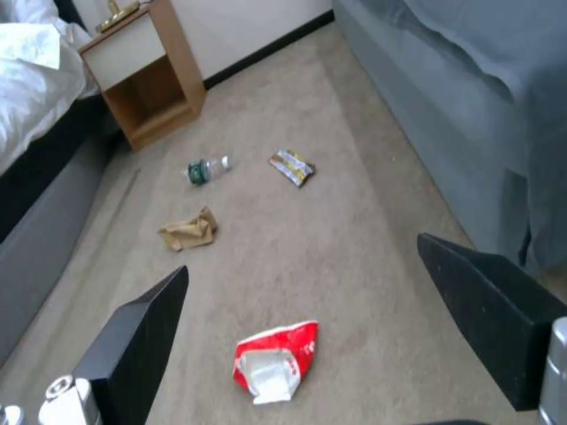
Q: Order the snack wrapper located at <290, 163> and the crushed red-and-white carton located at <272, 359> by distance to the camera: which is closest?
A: the crushed red-and-white carton
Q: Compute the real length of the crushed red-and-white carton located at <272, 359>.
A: 138mm
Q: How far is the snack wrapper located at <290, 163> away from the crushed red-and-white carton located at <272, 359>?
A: 506mm
